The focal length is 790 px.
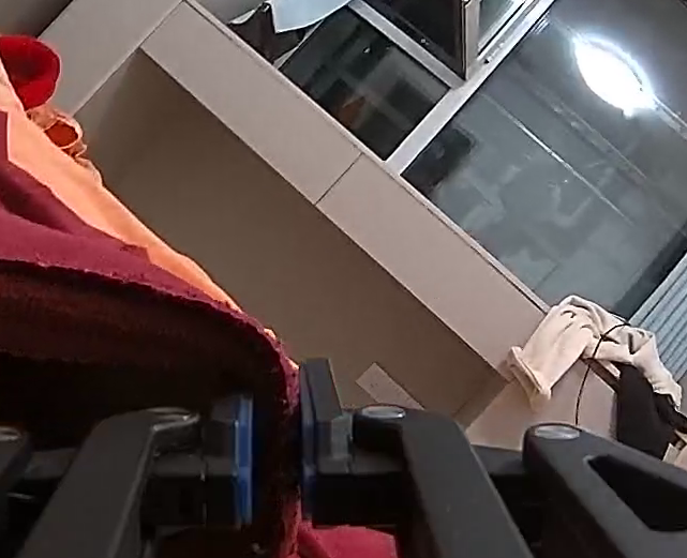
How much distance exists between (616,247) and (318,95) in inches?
49.21

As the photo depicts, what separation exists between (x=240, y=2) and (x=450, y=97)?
817mm

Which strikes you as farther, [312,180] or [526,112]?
[526,112]

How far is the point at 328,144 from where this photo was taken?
2.044 meters

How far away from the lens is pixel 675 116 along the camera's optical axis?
2860 mm

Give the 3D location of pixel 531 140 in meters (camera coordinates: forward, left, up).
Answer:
(2.876, -0.705, 0.503)

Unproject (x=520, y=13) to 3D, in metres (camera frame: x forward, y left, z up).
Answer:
(2.725, -0.657, 0.950)

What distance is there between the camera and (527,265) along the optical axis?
2.841 m

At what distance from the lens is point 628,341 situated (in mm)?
2098

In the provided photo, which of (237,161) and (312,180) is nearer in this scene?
(312,180)

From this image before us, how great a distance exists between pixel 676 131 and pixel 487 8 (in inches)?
40.10

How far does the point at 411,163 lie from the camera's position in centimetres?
274.9

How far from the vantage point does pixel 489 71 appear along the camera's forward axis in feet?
9.004

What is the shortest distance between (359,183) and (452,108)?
84.4 centimetres

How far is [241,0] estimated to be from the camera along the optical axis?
235.3 cm

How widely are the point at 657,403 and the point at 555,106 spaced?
1384 mm

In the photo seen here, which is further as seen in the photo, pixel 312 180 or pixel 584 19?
pixel 584 19

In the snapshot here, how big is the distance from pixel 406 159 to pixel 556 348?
1.058m

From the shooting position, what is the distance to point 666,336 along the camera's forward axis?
2.344 metres

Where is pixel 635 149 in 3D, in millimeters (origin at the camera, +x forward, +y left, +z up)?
(2868, -1123, 471)

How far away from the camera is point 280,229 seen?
2.551m
